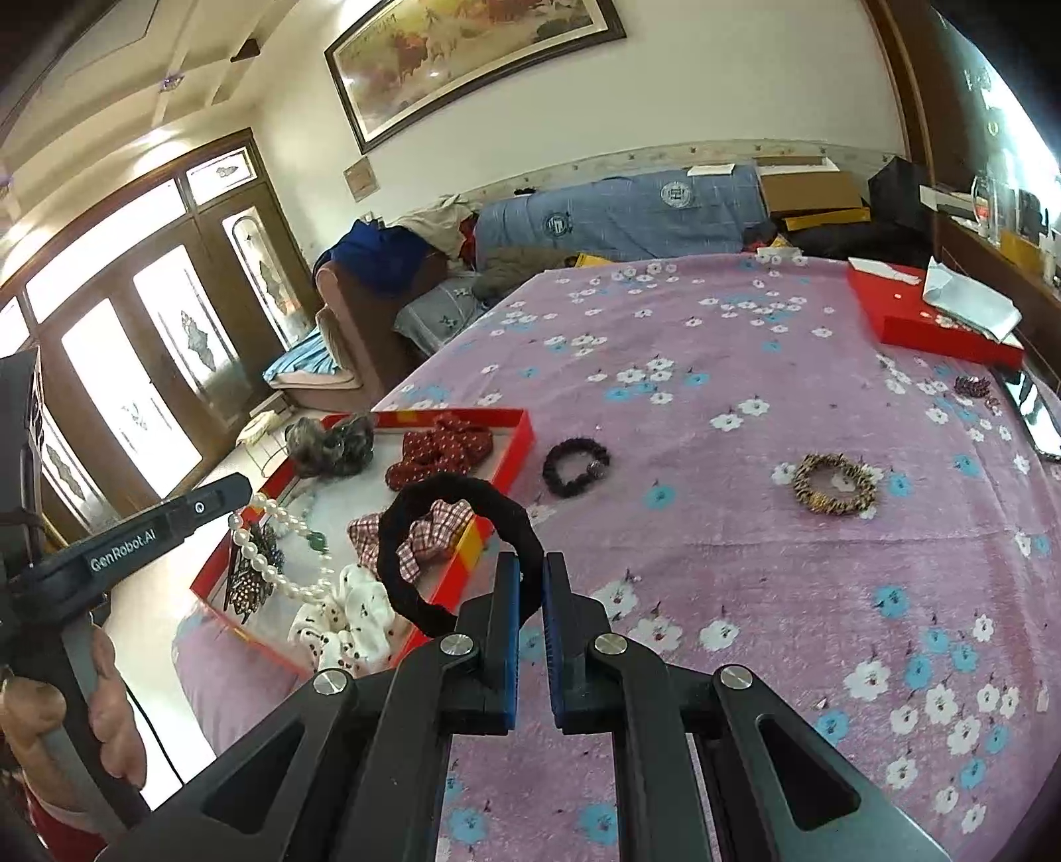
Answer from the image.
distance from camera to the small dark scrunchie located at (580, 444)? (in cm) 32.8
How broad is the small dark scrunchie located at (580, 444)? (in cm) 5.4
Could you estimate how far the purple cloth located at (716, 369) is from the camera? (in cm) 36.3
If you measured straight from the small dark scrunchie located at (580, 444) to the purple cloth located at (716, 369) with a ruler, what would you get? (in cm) 16.6
